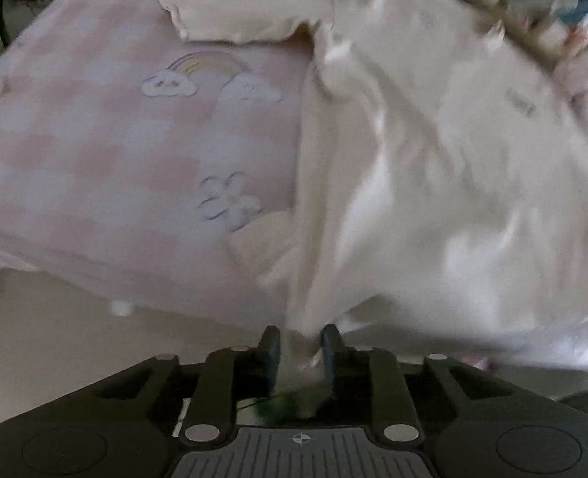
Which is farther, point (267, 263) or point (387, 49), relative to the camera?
point (387, 49)

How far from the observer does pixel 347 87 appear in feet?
0.84

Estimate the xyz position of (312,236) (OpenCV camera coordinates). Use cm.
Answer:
(1.1, -0.2, 19.6)

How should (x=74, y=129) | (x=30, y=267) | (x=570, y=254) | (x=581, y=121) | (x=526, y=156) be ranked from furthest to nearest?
(x=581, y=121), (x=526, y=156), (x=570, y=254), (x=74, y=129), (x=30, y=267)

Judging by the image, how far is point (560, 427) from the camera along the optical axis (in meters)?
0.05

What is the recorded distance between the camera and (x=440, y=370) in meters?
0.08

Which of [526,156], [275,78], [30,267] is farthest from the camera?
[526,156]

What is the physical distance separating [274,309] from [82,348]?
0.381 ft

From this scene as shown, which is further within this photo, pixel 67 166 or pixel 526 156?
pixel 526 156

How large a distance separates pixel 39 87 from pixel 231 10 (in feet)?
0.60

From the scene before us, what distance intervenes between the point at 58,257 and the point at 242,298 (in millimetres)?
111

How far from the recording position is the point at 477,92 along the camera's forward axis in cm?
35.2

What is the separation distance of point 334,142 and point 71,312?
20.4 centimetres

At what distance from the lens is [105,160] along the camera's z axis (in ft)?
0.61

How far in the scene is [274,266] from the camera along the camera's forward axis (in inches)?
7.54

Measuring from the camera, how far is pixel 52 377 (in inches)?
5.89

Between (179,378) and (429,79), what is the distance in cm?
36.3

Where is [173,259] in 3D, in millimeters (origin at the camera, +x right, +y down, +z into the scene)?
(-67, 11, 180)

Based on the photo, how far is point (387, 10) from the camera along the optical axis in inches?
13.91

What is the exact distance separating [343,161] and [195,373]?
0.569 ft

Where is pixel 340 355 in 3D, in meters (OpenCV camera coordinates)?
(0.014, 0.036, 0.101)

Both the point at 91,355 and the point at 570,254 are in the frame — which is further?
the point at 570,254

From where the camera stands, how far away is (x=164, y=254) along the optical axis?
0.589 feet
